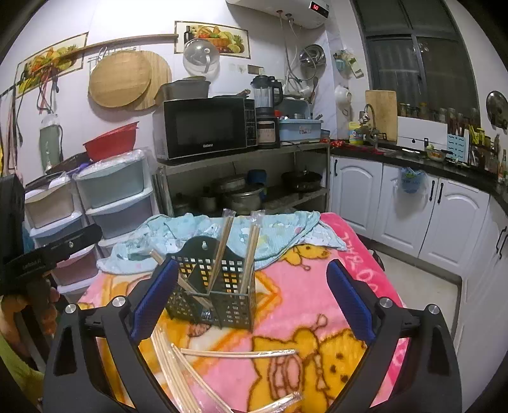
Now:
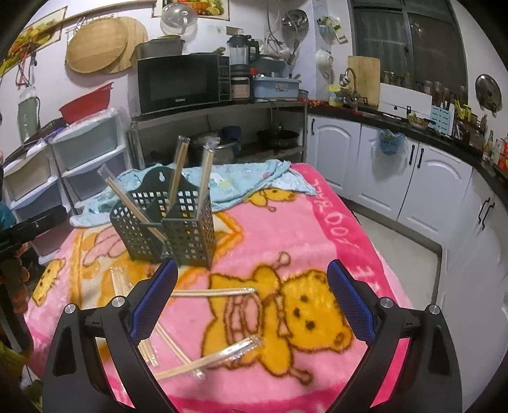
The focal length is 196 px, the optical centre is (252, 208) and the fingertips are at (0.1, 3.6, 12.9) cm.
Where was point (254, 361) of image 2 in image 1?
[295, 411]
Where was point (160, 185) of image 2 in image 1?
[203, 253]
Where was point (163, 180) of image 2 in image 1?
[206, 249]
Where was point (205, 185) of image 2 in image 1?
[251, 258]
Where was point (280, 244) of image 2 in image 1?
[317, 306]
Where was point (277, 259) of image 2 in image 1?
[316, 321]
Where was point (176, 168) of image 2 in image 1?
[221, 240]
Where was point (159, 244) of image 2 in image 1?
[201, 307]
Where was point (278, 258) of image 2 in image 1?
[316, 320]
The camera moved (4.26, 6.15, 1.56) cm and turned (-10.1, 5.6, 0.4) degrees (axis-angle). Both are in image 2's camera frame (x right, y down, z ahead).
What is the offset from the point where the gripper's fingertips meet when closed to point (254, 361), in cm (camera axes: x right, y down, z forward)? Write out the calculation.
Match in image 1: (295, 411)
Lens distortion: too large to triangulate
Depth by eye ≈ 18.8 cm
Right of the camera ≈ 0.3 cm
Down from the camera ≈ 19.0 cm
From the fingertips = (right, down, depth) - fingertips = (0.3, 19.0, 18.8) - (0.1, 3.6, 12.9) = (0.2, 15.4, 5.9) cm
If I closed now, would that point be between the fingertips? no
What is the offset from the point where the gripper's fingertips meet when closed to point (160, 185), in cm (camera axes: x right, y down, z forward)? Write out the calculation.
Match in image 1: (203, 253)
Lens distortion: too large to triangulate
Depth by eye ≈ 31.9 cm
Right of the camera ≈ -16.2 cm
Down from the camera ≈ -4.2 cm
From the fingertips = (right, down, depth) - fingertips = (-16.2, -4.2, 31.9) - (0.1, 3.6, 12.9) = (-16.3, -7.8, 19.0) cm
If I closed now, would that point be between the fingertips? no
